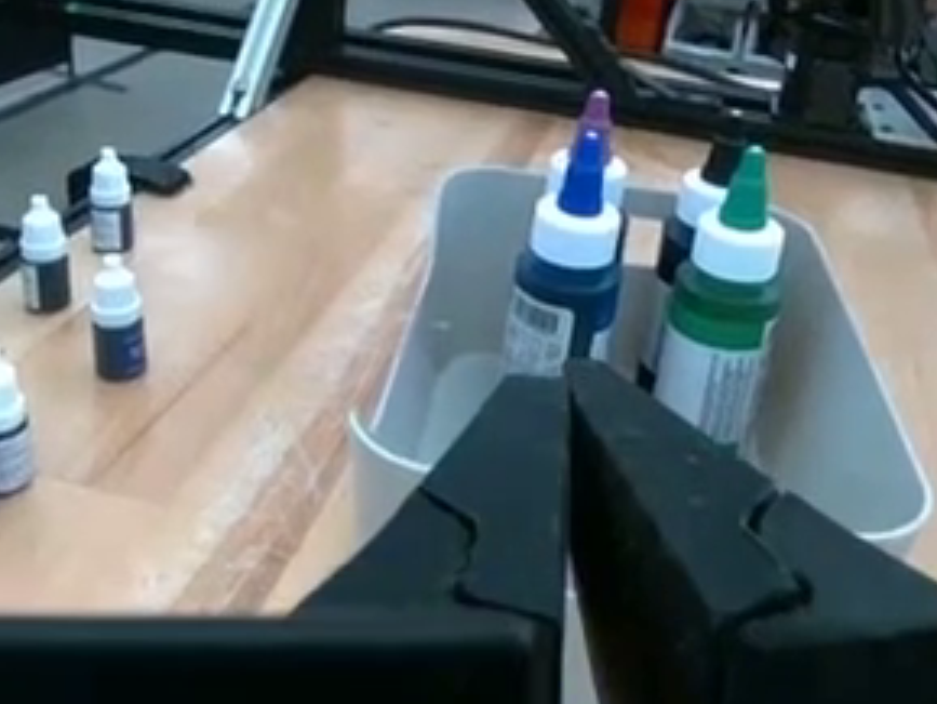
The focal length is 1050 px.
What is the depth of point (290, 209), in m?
0.549
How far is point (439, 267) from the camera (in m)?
0.395
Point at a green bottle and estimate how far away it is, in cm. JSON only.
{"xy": [724, 300], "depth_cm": 33.1}
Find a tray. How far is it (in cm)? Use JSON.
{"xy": [831, 446], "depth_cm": 29.9}
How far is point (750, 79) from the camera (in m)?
0.770
